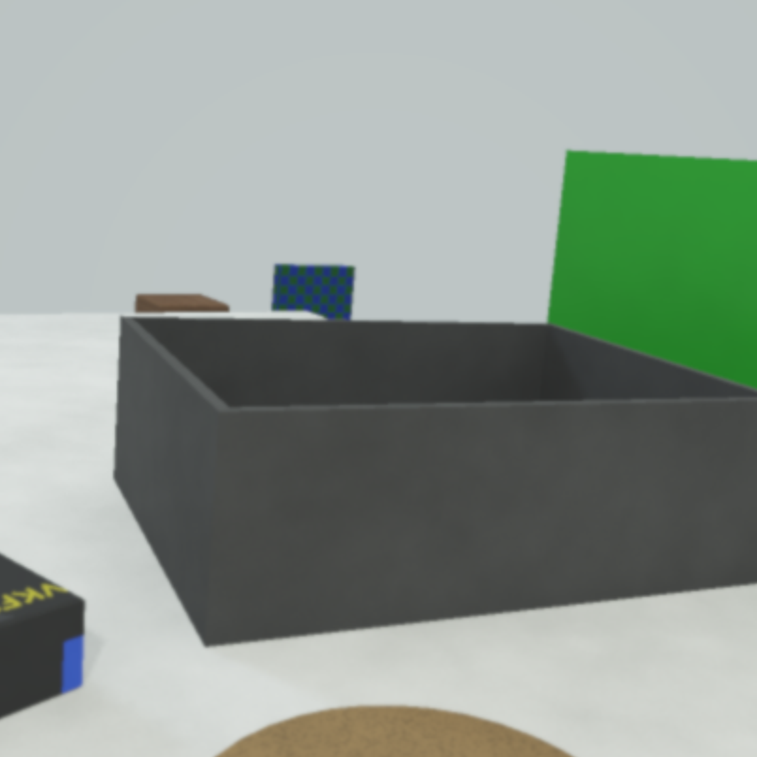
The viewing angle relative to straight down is 78°.
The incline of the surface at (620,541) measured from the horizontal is 90°.
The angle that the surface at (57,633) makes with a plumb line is 0°.
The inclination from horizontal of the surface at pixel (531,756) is 0°.
